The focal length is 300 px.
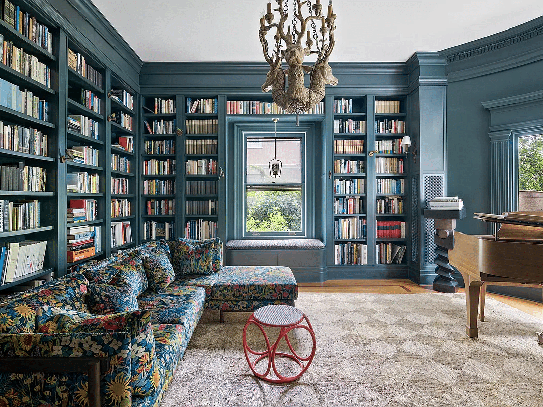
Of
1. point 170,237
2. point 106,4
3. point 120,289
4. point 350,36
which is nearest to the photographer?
point 120,289

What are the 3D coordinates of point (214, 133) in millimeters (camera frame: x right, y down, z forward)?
(-870, -1069, 4528)

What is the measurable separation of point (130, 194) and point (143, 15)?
7.42ft

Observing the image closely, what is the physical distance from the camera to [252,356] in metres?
2.28

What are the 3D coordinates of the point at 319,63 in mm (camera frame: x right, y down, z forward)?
(324, -945, 2032)

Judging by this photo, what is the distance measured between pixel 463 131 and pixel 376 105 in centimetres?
125

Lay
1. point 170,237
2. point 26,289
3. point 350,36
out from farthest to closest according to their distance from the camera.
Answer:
1. point 170,237
2. point 350,36
3. point 26,289

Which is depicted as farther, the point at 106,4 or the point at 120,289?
the point at 106,4

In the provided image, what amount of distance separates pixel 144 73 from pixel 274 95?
3251 mm

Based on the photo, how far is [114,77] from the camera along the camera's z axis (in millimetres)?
3749

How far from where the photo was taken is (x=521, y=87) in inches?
152

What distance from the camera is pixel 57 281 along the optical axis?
179cm

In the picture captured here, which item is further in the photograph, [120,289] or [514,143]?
[514,143]

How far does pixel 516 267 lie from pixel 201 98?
419 centimetres

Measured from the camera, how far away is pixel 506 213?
2.73 meters

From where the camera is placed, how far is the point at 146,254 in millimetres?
2702

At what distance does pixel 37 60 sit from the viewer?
8.00 ft

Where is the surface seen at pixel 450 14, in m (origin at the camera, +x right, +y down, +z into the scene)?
(1.97, -2.09, 3.37)

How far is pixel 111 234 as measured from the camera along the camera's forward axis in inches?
140

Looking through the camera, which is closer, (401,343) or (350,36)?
(401,343)

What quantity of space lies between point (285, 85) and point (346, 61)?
289 centimetres

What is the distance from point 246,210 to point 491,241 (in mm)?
3447

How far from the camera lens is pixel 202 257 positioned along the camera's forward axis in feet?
10.6
